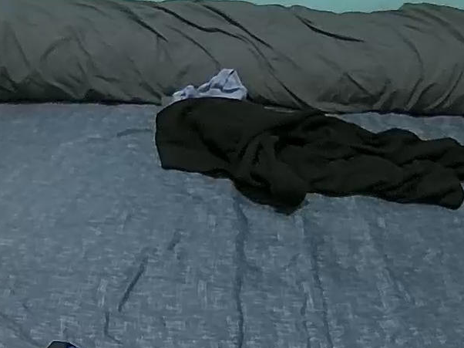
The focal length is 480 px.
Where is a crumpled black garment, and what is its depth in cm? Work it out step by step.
Pixel: (319, 154)
Edges: (155, 141), (463, 184)
Size in pixels = √((463 − 155)² + (184 − 141)²) = 311 px
Real size ≈ 57.9 cm
Depth = focal length × real size ÷ size in pixels = 480 × 57.9 ÷ 311 = 89.4 cm
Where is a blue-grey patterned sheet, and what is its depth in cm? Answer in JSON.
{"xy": [202, 311], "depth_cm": 57.9}
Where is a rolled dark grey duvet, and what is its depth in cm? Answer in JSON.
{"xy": [271, 58], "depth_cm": 105.0}
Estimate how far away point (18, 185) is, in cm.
75.2
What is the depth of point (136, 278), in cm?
61.0
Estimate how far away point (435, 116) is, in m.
1.11
